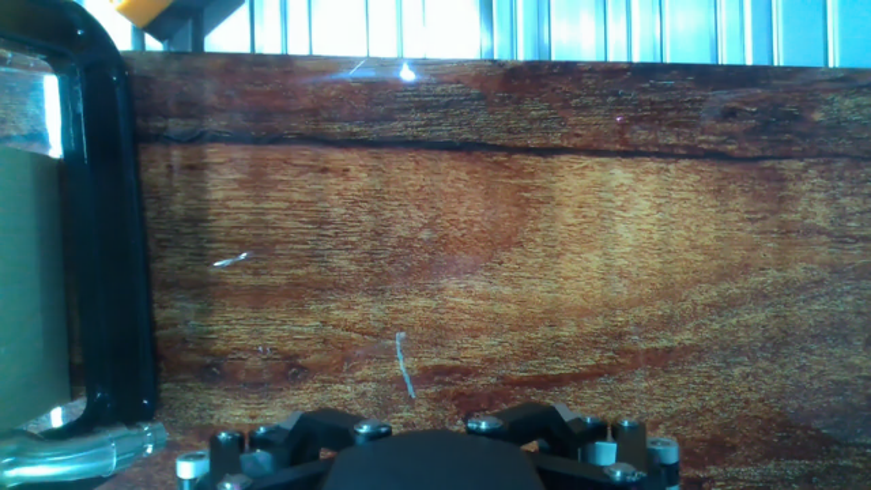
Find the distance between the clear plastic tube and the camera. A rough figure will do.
Roughly 10 inches.
